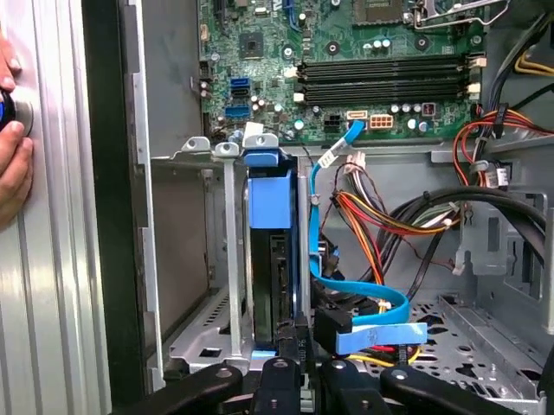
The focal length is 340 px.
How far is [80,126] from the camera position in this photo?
35.2 cm

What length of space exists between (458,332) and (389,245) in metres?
0.08

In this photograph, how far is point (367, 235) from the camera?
0.29 metres

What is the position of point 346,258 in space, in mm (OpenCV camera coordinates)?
(67, 45, 328)

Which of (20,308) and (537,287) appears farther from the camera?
(20,308)

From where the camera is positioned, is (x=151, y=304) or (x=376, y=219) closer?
(x=151, y=304)

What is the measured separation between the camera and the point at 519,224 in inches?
8.18

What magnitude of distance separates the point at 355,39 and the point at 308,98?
0.216 ft

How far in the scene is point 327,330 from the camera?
4.93 inches

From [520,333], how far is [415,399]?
199 millimetres

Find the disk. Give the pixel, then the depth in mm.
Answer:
[273, 259], 183 mm

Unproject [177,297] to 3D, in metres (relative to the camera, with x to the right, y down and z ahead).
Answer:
(-0.073, 0.064, 0.252)

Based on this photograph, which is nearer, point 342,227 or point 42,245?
point 342,227

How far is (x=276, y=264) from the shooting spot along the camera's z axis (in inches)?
7.22

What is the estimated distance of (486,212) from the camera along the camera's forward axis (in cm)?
25.7

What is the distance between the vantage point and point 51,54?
34.6 centimetres

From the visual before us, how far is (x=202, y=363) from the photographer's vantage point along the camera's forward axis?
0.19 metres

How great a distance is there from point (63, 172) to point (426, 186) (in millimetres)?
365
